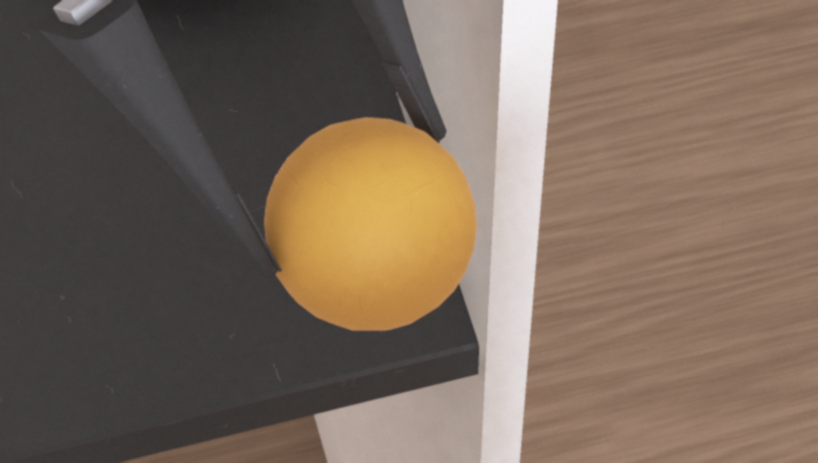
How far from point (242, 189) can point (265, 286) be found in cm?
5.5

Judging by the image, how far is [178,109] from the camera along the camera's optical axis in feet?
2.61

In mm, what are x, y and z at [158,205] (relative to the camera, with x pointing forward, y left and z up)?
(1115, 118, 12)

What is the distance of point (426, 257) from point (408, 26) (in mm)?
84

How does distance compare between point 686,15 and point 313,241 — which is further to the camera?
point 686,15

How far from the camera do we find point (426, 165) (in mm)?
833

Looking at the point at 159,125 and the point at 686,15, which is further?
the point at 686,15

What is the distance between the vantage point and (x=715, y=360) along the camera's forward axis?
83.77 inches

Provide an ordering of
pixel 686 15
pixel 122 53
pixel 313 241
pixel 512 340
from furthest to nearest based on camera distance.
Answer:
pixel 686 15 → pixel 512 340 → pixel 313 241 → pixel 122 53

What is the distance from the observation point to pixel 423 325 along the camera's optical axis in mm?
1081

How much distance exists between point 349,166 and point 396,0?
63mm

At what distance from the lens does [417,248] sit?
82.7 cm

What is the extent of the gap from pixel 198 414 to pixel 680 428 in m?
1.09

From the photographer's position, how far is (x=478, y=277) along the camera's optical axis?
103.3 centimetres

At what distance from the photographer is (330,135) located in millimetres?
841

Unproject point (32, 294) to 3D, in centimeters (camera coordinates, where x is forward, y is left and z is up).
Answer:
(109.1, 17.3, -2.9)

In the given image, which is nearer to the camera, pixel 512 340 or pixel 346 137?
pixel 346 137

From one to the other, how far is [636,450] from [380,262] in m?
1.29

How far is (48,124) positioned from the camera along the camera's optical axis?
1.14 meters

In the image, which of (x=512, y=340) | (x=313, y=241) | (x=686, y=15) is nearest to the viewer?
(x=313, y=241)

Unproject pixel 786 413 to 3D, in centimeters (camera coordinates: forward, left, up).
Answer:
(210.0, -33.4, -16.1)

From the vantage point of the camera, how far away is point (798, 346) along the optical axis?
213.5 cm

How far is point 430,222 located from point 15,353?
1.029 feet
